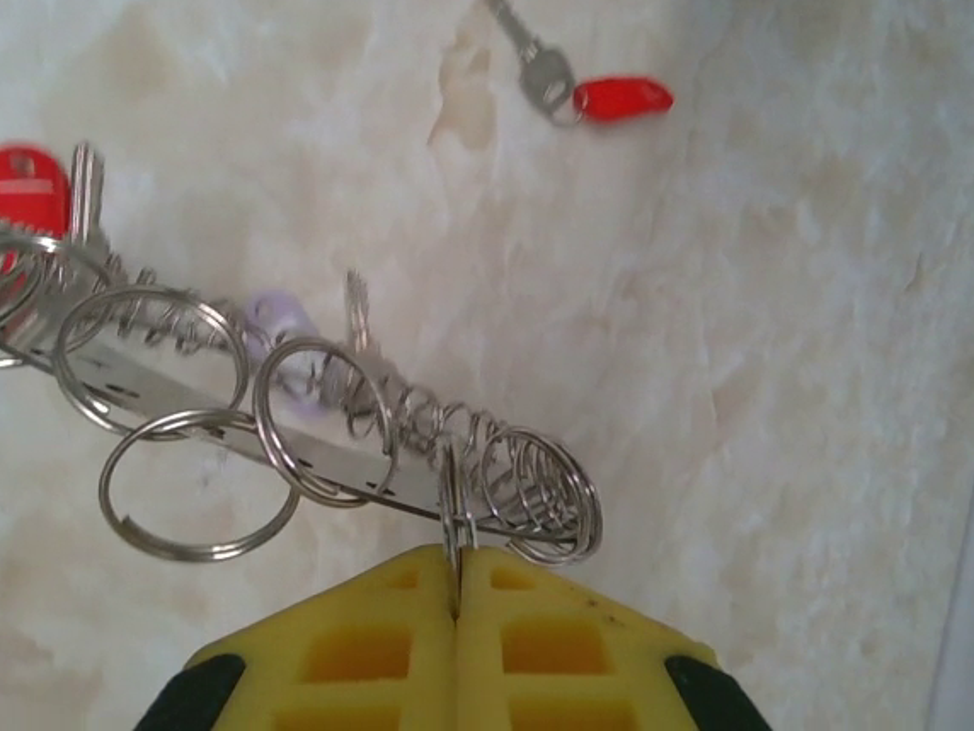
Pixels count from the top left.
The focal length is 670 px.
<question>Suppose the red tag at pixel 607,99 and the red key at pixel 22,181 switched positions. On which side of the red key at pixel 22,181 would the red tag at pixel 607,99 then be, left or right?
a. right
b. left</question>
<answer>b</answer>
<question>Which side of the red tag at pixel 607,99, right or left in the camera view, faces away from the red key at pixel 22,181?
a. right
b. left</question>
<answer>a</answer>
